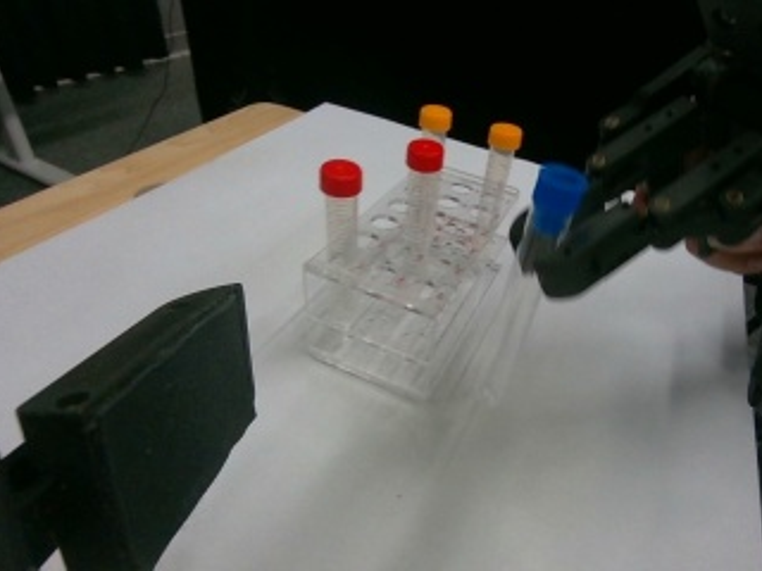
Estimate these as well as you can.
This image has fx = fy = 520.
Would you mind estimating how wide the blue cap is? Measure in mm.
For the blue cap, the width is 15 mm.
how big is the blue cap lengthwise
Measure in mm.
The estimated length of the blue cap is 22 mm.
